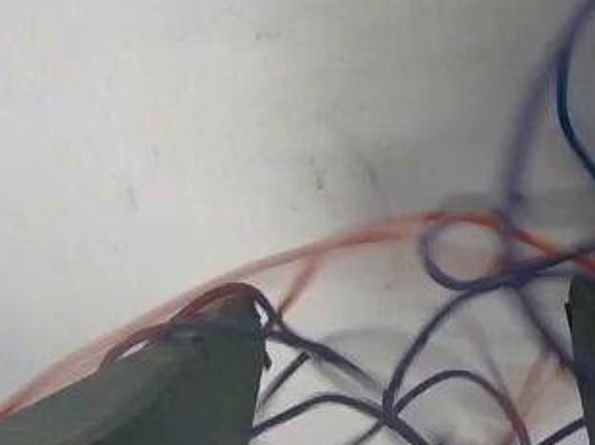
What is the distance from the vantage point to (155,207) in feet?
0.743

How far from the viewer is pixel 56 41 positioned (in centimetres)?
22.6

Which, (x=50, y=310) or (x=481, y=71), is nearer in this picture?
(x=481, y=71)

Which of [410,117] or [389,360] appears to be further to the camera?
[389,360]

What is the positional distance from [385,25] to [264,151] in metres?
0.051

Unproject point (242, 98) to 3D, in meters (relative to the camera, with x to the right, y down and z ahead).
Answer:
(-0.013, -0.030, 0.185)

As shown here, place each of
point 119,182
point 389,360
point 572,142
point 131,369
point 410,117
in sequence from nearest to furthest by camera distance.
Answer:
point 131,369
point 572,142
point 410,117
point 389,360
point 119,182

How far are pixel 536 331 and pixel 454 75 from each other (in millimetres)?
57

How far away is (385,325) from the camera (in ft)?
0.600

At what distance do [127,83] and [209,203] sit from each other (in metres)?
0.040

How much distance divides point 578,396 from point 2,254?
231 millimetres

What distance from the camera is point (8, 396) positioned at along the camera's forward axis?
363 millimetres

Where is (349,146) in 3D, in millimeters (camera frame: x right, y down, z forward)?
(12, -17, 168)

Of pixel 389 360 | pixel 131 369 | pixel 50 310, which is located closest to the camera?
pixel 131 369

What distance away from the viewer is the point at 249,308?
0.466 ft

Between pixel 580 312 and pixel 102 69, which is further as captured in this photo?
pixel 102 69

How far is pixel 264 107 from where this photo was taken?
181 millimetres

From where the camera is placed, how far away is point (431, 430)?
187 mm

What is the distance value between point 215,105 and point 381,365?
0.255ft

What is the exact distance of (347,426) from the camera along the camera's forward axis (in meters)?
0.209

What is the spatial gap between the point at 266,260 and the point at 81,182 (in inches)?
3.05

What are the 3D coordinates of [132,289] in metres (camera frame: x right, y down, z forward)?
(-0.052, 0.022, 0.254)

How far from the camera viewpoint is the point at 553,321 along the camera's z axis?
149mm
